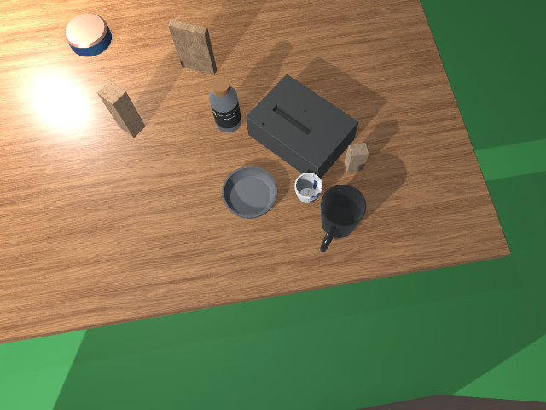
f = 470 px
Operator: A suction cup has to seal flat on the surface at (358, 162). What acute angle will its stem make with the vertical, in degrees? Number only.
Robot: 90
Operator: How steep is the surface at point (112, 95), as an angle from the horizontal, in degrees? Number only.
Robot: 0
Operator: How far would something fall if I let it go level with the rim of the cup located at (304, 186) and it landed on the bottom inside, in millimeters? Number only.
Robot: 42
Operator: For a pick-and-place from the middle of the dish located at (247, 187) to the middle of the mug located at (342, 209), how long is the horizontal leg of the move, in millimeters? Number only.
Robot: 159
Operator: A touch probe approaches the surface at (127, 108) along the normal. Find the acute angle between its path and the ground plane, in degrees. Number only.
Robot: 0
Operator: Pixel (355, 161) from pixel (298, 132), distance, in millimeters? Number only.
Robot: 108
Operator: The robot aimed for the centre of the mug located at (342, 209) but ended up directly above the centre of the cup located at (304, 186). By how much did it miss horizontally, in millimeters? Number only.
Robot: 71
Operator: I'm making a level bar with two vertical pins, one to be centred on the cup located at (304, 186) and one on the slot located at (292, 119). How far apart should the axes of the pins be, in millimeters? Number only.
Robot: 118
